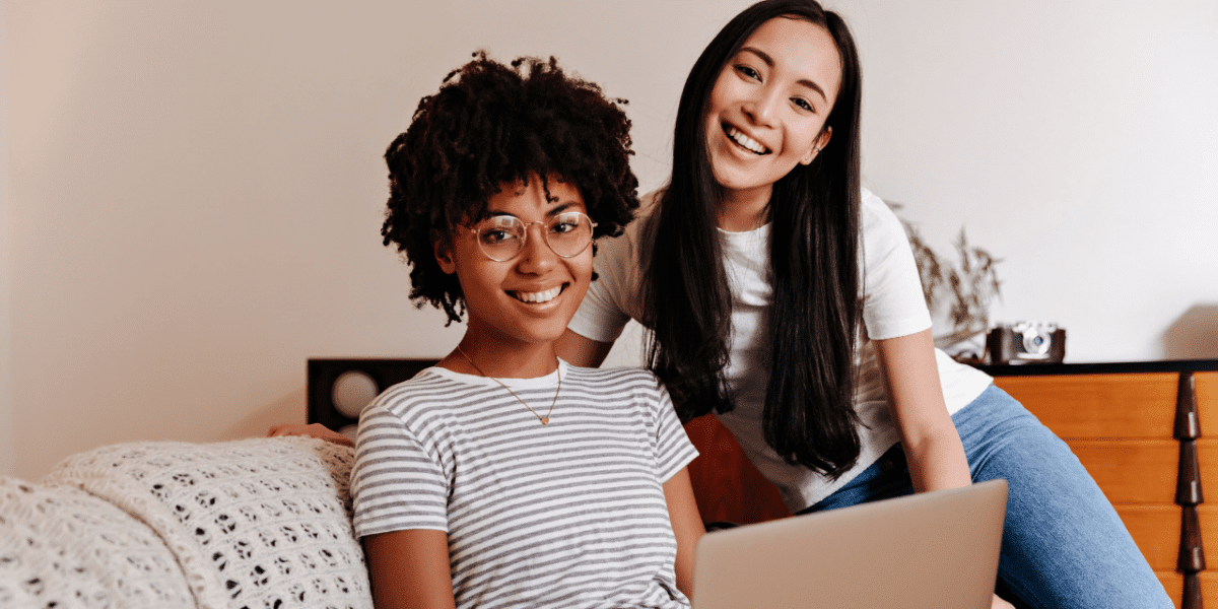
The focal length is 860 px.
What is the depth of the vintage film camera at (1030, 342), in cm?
233.6
